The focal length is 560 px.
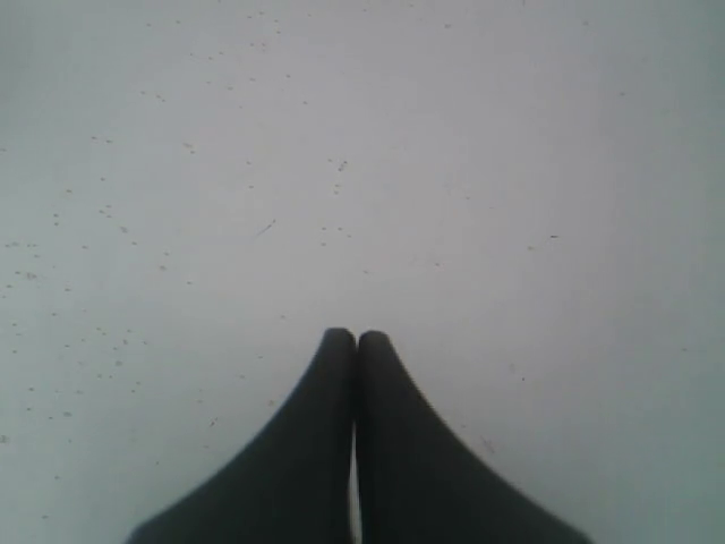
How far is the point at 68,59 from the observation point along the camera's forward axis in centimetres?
37.7

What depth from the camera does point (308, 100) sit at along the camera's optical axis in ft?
1.234

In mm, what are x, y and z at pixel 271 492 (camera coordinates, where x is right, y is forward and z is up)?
(-11, 67, -29)

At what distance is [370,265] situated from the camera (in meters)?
0.366

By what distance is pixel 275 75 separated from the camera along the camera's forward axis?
1.240ft

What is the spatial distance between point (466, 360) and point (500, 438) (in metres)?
0.052

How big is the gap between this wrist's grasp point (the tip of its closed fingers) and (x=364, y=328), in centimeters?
24.2

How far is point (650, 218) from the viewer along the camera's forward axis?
36.7cm

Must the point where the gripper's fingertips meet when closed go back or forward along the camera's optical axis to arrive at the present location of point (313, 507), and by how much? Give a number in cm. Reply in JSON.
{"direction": "back", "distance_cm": 5.7}

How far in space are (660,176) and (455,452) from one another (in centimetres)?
35.2

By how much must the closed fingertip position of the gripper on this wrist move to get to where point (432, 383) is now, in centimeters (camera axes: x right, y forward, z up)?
(4.6, 23.8, -5.3)

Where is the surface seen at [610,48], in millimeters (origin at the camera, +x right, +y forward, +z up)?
(167, 378, 136)

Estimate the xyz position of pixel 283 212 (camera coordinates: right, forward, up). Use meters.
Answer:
(-0.051, 0.369, 0.025)

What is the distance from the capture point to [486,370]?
0.359 m

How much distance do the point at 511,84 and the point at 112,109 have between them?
26.6 centimetres

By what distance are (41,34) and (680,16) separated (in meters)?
0.430

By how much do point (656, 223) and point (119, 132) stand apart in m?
0.358

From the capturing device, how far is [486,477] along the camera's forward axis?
71 mm

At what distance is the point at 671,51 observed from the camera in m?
0.377

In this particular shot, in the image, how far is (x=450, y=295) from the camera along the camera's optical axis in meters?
0.364

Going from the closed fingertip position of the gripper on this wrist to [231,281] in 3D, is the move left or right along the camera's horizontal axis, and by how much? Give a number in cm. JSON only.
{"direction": "left", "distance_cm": 8.4}

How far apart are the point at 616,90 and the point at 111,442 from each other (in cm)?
40.0
